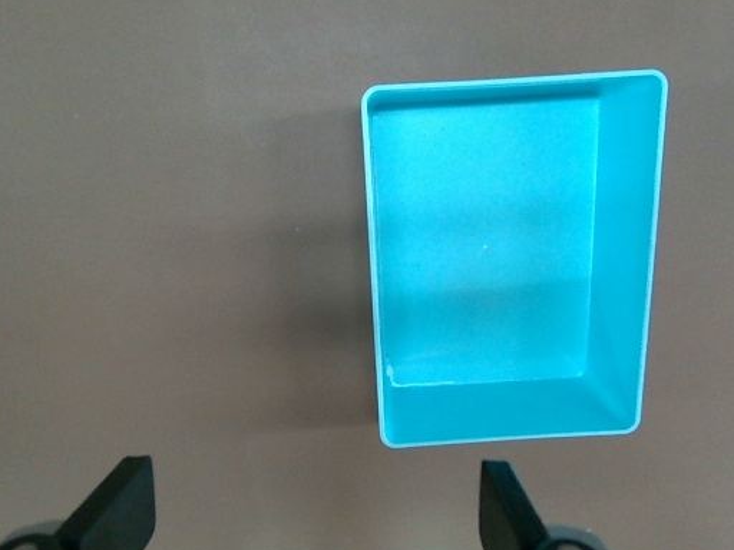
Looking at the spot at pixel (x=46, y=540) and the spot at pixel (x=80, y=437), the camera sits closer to the spot at pixel (x=46, y=540).
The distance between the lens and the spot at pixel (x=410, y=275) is 57.4 cm.
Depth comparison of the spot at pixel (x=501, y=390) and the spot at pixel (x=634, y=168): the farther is the spot at pixel (x=501, y=390).
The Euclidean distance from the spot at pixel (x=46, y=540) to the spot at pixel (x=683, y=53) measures 60.8 cm.
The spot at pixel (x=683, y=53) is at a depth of 52.1 cm.
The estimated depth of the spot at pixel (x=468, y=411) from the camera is 55.4 cm.
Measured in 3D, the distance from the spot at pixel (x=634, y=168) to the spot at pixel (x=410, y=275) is 22.8 cm.
